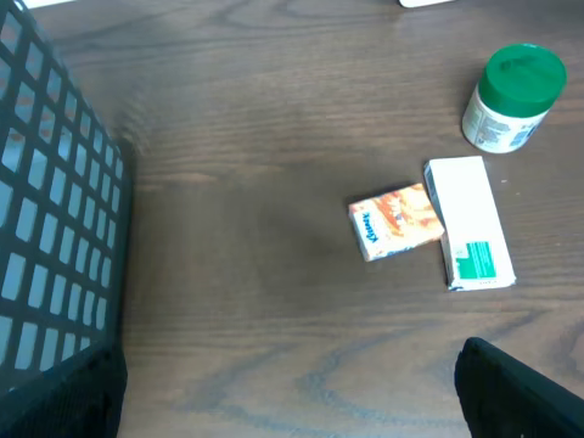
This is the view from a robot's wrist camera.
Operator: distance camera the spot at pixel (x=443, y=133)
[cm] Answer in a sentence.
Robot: The spot at pixel (x=443, y=133) has a depth from the camera of 42.7 cm.
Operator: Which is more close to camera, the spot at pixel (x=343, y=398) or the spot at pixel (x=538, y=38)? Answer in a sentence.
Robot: Between the spot at pixel (x=538, y=38) and the spot at pixel (x=343, y=398), the nearer to the camera turns out to be the spot at pixel (x=343, y=398).
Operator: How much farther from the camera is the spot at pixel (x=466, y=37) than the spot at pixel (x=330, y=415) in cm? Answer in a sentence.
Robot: The depth of the spot at pixel (x=466, y=37) exceeds that of the spot at pixel (x=330, y=415) by 14.2 cm.
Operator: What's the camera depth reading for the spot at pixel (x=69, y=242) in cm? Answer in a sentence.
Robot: In camera coordinates, the spot at pixel (x=69, y=242) has a depth of 29.4 cm.
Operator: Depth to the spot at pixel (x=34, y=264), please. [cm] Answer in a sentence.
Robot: The spot at pixel (x=34, y=264) has a depth from the camera of 24.9 cm.
